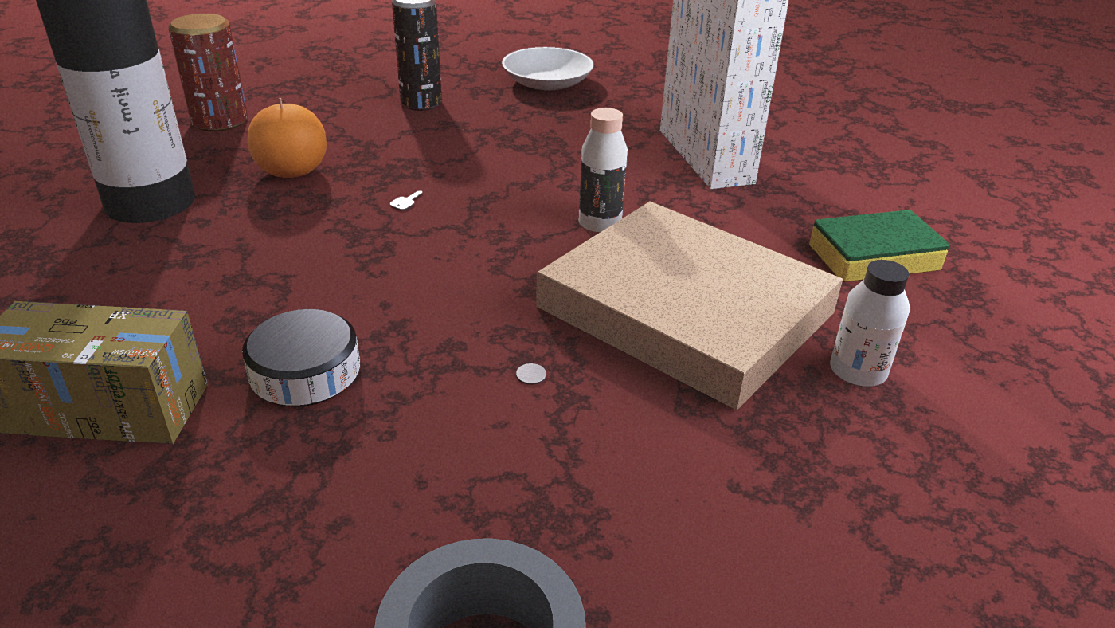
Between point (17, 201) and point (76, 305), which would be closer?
point (76, 305)

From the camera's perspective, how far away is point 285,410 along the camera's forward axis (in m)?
0.649

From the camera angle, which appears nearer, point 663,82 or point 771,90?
point 771,90

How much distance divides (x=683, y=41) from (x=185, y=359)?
62.7 cm

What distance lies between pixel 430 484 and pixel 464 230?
0.338 m

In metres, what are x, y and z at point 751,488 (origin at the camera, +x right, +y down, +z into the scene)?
(0.134, 0.121, 0.597)

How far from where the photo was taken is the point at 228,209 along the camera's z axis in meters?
0.888

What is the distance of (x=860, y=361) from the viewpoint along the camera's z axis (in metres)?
0.676

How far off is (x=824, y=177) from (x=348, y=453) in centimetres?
63.3

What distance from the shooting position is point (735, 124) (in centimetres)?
90.8

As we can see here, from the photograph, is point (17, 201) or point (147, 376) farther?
point (17, 201)

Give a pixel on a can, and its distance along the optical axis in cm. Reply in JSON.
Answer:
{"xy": [417, 53], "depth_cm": 105.3}

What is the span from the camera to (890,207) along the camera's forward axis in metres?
0.926

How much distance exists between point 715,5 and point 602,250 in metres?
0.302

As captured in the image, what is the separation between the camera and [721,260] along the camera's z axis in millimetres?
763

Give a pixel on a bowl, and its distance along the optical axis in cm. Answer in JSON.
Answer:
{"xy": [547, 67], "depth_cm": 121.6}

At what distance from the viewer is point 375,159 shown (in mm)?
986

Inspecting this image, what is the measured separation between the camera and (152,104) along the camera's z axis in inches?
31.96

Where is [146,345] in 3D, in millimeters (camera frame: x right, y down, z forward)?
(-281, 22, 592)
